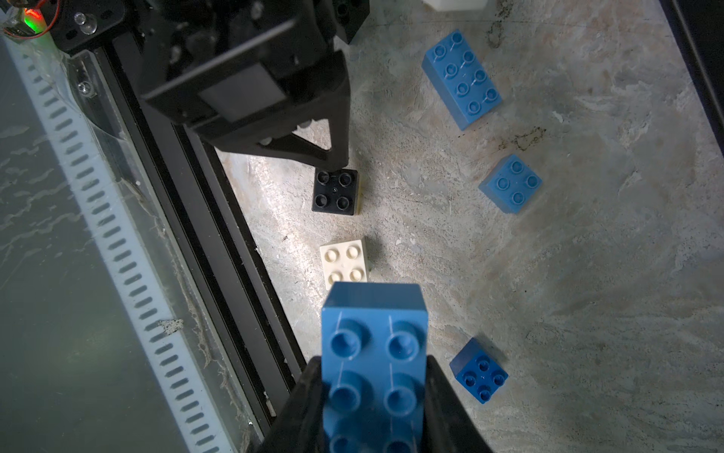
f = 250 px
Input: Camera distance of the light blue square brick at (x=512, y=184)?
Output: 0.201 m
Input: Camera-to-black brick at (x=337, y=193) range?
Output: 0.201 m
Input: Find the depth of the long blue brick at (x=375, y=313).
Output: 0.083 m
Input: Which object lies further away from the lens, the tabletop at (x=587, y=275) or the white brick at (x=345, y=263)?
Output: The tabletop
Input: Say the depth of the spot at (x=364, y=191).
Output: 0.222 m
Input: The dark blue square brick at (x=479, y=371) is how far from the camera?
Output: 0.210 m
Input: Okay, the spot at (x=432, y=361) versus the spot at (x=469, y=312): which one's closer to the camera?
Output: The spot at (x=432, y=361)
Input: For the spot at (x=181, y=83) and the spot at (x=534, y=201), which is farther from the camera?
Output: The spot at (x=534, y=201)
